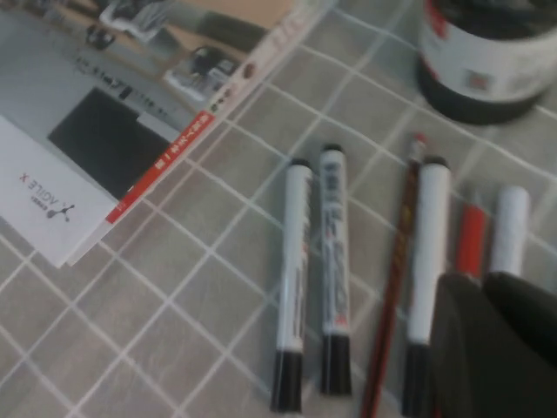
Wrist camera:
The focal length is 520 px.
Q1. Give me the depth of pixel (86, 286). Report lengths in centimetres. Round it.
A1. 33 centimetres

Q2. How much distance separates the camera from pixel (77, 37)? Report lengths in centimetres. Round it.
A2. 39 centimetres

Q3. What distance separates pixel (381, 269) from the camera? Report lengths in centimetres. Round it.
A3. 31 centimetres

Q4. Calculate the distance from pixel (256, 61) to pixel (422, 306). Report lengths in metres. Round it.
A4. 0.19 metres

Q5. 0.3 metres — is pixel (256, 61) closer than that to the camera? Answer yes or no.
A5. no

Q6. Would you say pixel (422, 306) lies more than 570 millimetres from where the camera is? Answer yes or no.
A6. no

